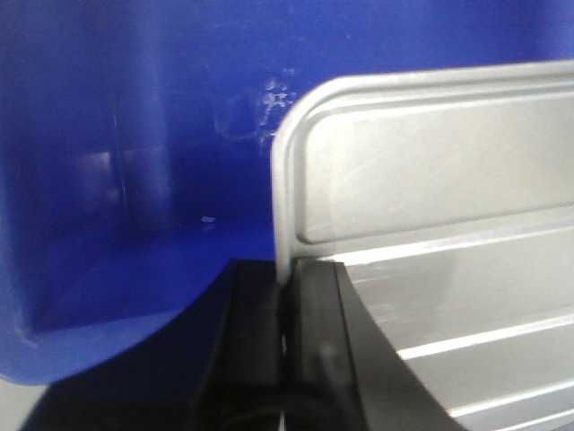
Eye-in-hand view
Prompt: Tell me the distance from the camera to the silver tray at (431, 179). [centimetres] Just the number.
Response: 12.8

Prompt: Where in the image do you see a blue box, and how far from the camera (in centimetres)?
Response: (134, 135), 31.8 centimeters

